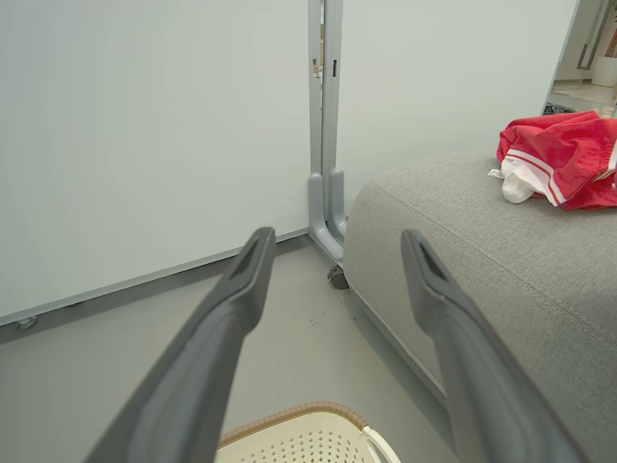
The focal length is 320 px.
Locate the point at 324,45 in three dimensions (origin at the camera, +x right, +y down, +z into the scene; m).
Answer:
(0.036, -0.396, 0.656)

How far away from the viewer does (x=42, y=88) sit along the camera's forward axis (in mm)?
486

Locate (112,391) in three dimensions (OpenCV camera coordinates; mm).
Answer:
(-344, 282, 576)

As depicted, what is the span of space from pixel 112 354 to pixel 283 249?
0.46 m

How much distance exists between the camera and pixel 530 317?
12.20 inches

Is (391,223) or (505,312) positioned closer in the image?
(505,312)

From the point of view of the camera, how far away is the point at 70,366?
2.022 feet

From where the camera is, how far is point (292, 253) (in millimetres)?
900

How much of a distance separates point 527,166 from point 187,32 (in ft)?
1.91

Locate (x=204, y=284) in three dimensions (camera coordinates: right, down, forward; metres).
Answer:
(-0.254, 0.129, 0.798)

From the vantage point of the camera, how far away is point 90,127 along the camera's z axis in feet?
1.77

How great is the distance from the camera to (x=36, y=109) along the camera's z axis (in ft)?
1.63

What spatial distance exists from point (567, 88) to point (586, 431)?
5100 mm

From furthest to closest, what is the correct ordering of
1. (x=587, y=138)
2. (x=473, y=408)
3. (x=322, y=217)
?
(x=322, y=217) > (x=587, y=138) > (x=473, y=408)

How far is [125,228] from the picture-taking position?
2.132 ft

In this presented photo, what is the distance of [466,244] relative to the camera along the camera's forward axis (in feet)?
1.26

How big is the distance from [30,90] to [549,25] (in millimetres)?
1385

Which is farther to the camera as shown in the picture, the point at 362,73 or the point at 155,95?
the point at 362,73

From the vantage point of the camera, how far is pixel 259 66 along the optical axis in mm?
618

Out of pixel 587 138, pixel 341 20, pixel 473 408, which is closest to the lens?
pixel 473 408

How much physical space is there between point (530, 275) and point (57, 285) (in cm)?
80.0

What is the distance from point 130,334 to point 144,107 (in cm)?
45.4

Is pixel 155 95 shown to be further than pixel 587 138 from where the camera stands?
Yes
